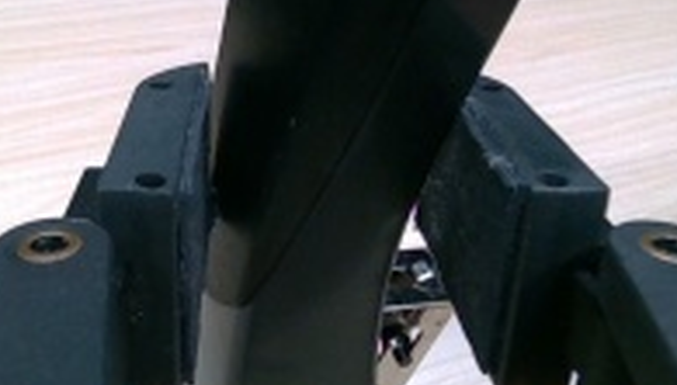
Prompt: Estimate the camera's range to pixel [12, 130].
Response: 0.386 m

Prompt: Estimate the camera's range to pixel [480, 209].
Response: 0.090 m

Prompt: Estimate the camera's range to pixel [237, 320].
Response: 0.101 m

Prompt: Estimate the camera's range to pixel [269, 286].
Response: 0.097 m

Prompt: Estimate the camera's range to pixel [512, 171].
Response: 0.083 m

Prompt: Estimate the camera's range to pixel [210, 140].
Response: 0.098 m

